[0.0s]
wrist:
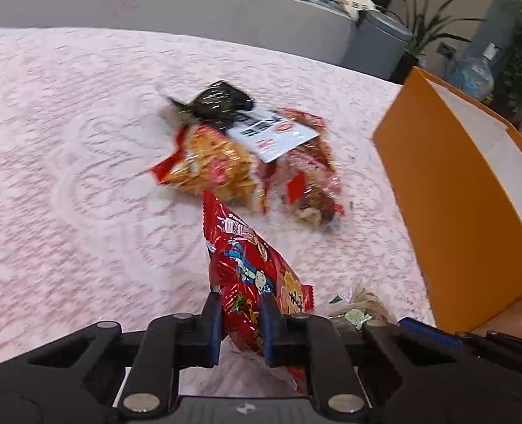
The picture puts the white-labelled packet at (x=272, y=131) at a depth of 29.4 centimetres.
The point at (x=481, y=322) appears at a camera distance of 22.2 centimetres.
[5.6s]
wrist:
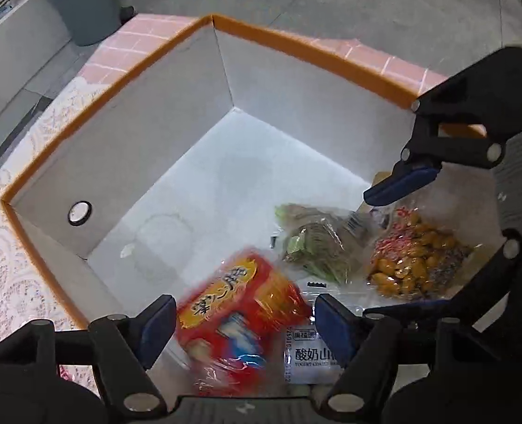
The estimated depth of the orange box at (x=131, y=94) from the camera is 22.0 centimetres.
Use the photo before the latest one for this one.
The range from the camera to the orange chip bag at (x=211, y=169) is 25.6 centimetres.
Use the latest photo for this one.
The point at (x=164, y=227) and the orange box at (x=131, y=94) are 10.9 centimetres apart.
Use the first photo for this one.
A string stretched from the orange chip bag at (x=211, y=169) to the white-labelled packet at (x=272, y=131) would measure 7.0 centimetres.
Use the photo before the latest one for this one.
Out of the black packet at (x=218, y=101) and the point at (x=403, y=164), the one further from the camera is the point at (x=403, y=164).
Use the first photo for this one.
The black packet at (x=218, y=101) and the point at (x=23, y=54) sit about 29.0 centimetres from each other.
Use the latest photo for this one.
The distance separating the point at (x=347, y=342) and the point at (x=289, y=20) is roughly 117.0 centimetres.
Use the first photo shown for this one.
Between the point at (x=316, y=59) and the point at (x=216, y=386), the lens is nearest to the point at (x=216, y=386).
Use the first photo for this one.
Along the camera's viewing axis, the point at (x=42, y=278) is 19.0 centimetres out.
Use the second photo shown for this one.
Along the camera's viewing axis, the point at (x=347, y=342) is 10.9 centimetres out.
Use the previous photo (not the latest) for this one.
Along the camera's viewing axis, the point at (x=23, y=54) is 33.9 centimetres out.
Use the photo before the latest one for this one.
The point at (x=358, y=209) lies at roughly 33.5 centimetres from the camera.
